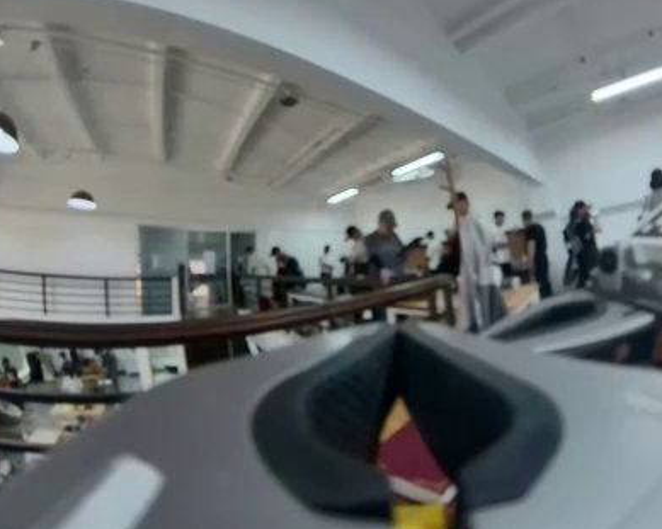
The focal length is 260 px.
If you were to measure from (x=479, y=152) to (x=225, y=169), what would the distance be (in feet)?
17.010

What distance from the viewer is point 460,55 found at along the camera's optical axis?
6.582 feet

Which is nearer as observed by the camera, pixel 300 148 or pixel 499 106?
pixel 499 106

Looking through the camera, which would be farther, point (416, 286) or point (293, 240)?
point (293, 240)

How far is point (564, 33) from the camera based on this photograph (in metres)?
1.416

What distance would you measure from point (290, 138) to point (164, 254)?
4376mm

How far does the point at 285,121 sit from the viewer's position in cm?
416.0

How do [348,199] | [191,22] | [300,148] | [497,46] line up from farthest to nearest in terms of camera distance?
1. [348,199]
2. [300,148]
3. [497,46]
4. [191,22]

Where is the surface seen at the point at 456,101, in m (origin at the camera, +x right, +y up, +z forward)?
(1.139, 1.507, 1.861)

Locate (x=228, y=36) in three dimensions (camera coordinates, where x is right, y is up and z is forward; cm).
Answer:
(-54.3, 99.1, 89.2)

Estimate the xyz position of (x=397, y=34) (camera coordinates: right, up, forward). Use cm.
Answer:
(44.2, 181.0, 146.6)

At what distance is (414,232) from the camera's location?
5.595 meters

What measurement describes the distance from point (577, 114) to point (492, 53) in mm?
2536

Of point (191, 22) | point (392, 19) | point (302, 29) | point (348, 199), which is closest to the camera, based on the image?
point (191, 22)

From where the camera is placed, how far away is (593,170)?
276.6cm

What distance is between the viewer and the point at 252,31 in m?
0.917

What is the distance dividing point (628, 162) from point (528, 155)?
1996mm

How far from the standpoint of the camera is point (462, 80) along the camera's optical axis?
78.13 inches

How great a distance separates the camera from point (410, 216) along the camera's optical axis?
18.420 feet

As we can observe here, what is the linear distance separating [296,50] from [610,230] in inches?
205.78

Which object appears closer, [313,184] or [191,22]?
[191,22]

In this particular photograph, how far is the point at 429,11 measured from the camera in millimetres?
1728

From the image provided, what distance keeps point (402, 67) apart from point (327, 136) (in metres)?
3.191
